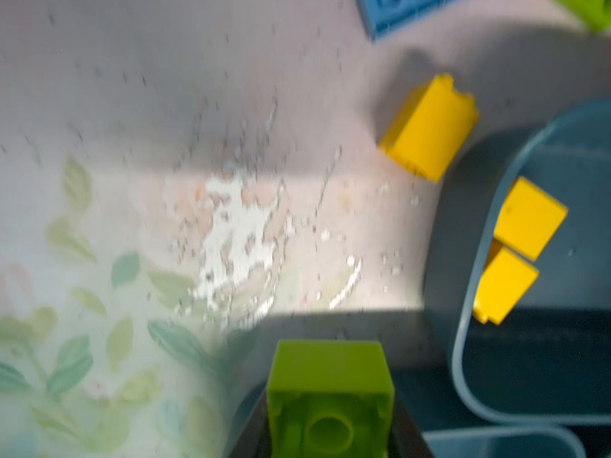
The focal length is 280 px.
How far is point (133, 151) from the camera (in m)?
0.16
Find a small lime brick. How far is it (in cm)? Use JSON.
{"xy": [329, 392], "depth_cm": 6.9}
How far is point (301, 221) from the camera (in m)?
0.18
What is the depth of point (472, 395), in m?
0.16
